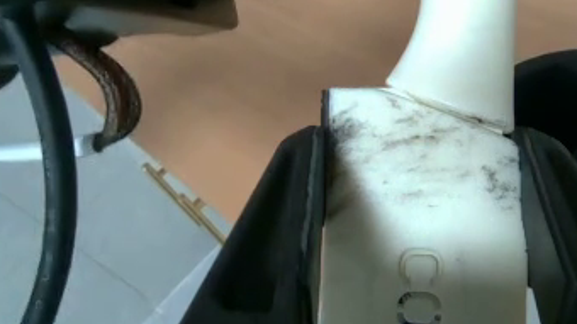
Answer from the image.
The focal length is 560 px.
If I'm looking through this camera, how far away is point x=498, y=68? (in inches)
Answer:
About 4.8 inches.
So how far away from us is point x=223, y=85 in this picture? (in inches)
Answer:
Looks like 25.7 inches.
Would you say point x=175, y=265 or point x=348, y=78 is farther from the camera?
Answer:
That would be point x=175, y=265.
Along the viewing direction, how far away is point x=253, y=117? (in inches)
Answer:
Point x=253, y=117 sits about 23.7 inches away.
What's the camera depth reading for point x=287, y=55? (in inches)
Answer:
25.4 inches.
i need the depth for point x=297, y=116
(in inches)
Answer:
The camera is 22.8 inches from point x=297, y=116.
Please give distance of point x=287, y=55 from point x=175, y=265. (in inches)
Answer:
About 37.4 inches, straight-line.
